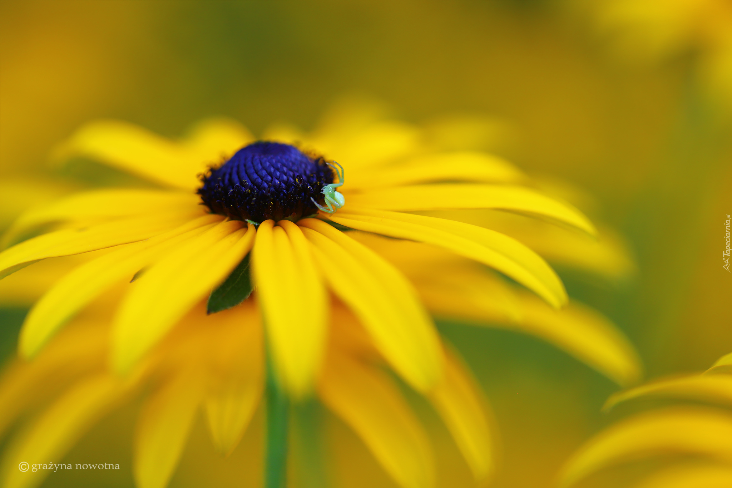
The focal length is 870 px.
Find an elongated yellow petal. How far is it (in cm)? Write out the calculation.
Location: (470, 200)
Endpoints: (343, 192), (591, 222)
Apparent span = √((591 − 343)² + (222 − 192)²) = 250 px
Actual span ≈ 2.8 cm
Distance = focal length × actual span / apparent span = 870 × 2.8 / 250 = 9.7 cm
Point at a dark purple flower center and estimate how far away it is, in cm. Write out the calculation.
Location: (266, 183)
Endpoints: (197, 191), (332, 176)
Apparent span = √((332 − 197)² + (191 − 176)²) = 136 px
Actual span ≈ 1.5 cm
Distance = focal length × actual span / apparent span = 870 × 1.5 / 136 = 9.6 cm
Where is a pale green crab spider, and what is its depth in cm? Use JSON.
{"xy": [331, 192], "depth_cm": 9.7}
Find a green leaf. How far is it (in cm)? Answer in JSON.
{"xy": [232, 289], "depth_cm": 8.6}
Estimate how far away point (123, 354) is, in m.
0.07
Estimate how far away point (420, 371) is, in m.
0.07
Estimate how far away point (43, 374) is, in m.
0.10
